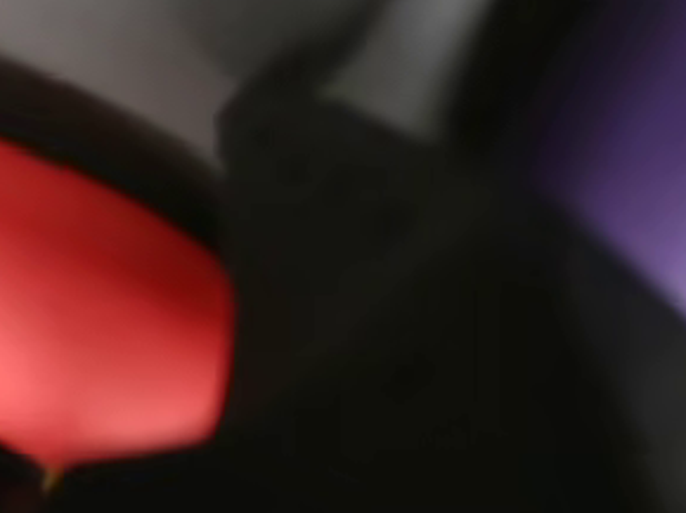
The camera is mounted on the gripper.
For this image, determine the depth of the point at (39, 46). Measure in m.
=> 0.12 m
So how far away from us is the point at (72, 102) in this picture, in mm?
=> 129 mm
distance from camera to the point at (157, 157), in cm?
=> 13 cm
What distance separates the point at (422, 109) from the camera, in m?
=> 0.12 m
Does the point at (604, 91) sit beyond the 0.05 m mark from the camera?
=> yes
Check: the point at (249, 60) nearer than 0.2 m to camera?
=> yes
